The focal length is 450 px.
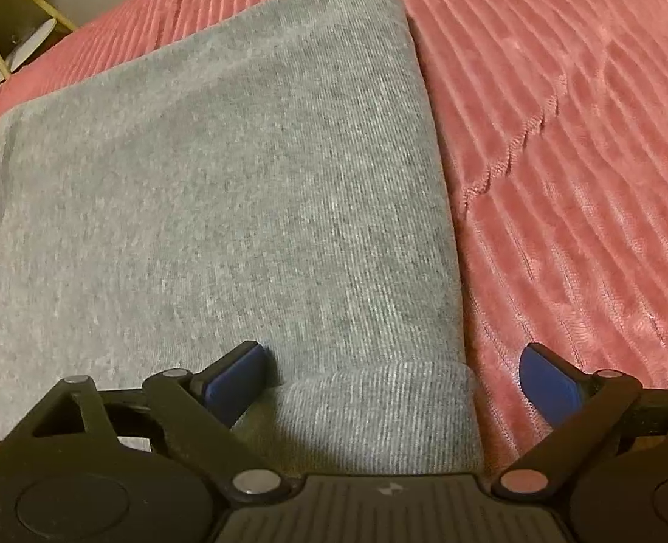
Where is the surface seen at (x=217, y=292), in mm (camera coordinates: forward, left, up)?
(173, 46, -9)

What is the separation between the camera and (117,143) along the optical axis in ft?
0.788

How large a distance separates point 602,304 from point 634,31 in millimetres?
163

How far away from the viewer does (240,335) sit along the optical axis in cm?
16.1

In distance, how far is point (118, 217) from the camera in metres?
0.216

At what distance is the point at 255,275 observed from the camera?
17.0 centimetres

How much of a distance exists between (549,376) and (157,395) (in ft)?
0.300

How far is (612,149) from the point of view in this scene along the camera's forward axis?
160 mm

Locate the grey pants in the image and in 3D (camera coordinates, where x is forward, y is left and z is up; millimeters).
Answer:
(216, 195), at (197, 53, 33)

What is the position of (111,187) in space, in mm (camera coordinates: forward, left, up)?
(227, 124, 44)

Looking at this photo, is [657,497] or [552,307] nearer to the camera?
[657,497]

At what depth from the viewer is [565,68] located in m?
0.181

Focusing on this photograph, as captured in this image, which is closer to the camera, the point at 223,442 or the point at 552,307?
the point at 223,442

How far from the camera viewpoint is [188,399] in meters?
0.086

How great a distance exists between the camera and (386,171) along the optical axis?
168 mm

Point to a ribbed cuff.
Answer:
(386, 408)

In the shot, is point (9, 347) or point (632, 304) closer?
point (632, 304)

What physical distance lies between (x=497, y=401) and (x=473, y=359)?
0.017 metres

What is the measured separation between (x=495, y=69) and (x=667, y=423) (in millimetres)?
177
